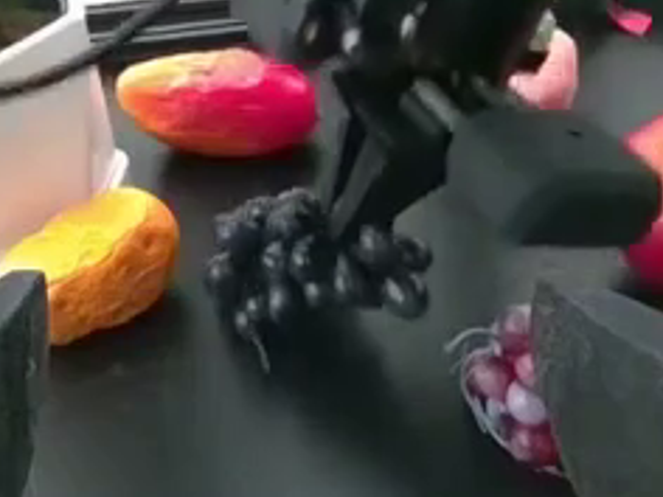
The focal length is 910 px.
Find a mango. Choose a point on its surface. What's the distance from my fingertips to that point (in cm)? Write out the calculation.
Where the fingertips would meet: pixel (294, 310), depth: about 11.0 cm
Mango: pixel (217, 102), depth: about 50.9 cm
Forward = object depth - fingertip depth = 50.9 - 11.0 = 39.9 cm
Right of the fingertips: about -0.6 cm
Down from the fingertips: about -4.6 cm
Distance = sqrt(forward^2 + right^2 + down^2) = sqrt(39.9^2 + (-0.6)^2 + (-4.6)^2) = 40.2 cm
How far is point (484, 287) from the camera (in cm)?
41.8
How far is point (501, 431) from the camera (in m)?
0.338
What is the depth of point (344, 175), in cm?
34.9
